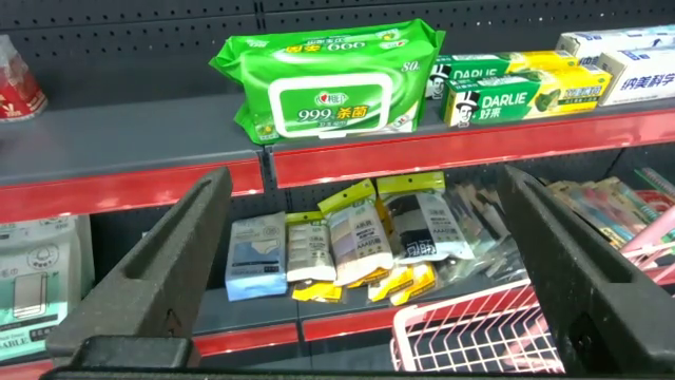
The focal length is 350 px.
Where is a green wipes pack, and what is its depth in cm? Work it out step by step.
Position in the image: (333, 82)
Edges: (325, 31), (335, 136)
Size in the image = √((335 − 325)² + (136 − 31)²) = 105 px
True size ≈ 10.5 cm
Depth = focal length × true size ÷ size in the image = 350 × 10.5 ÷ 105 = 35.0 cm
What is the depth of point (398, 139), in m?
0.394
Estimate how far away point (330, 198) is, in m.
0.794
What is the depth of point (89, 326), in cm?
6.8
